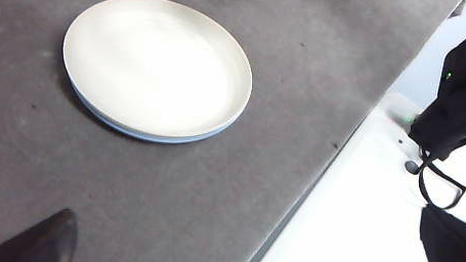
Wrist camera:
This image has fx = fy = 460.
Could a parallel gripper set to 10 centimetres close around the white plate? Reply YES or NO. NO
